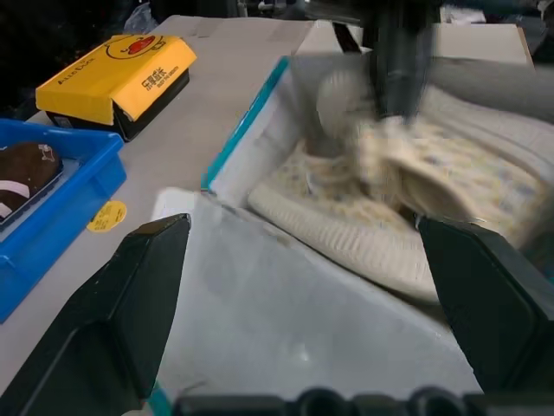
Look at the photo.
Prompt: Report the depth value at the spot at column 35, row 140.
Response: Its depth is about 421 mm.

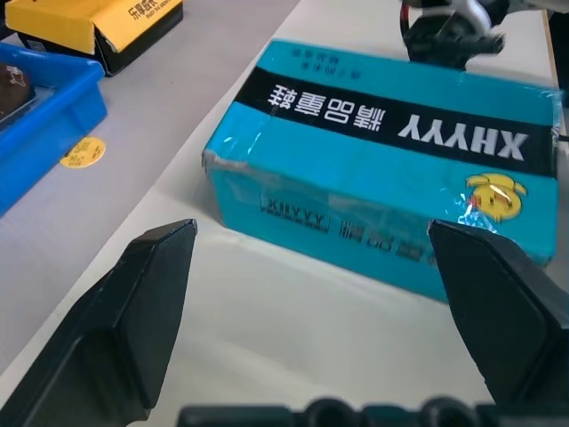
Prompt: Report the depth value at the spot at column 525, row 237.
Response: Its depth is about 183 mm.

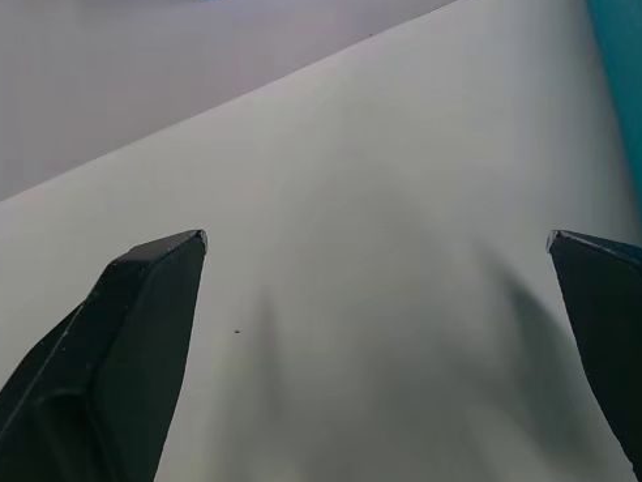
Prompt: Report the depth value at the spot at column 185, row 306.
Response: Its depth is about 92 mm.

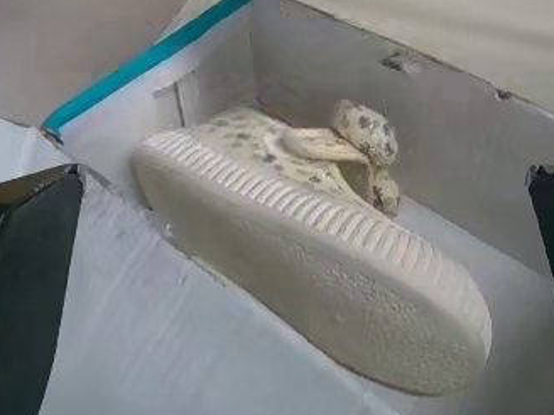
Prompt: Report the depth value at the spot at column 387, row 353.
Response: Its depth is about 246 mm.

